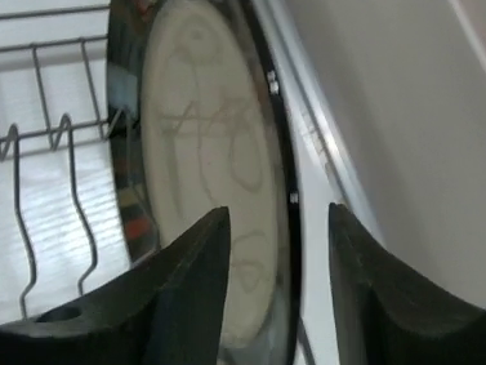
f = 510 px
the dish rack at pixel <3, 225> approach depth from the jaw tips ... 9.0 centimeters
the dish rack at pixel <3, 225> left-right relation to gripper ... left
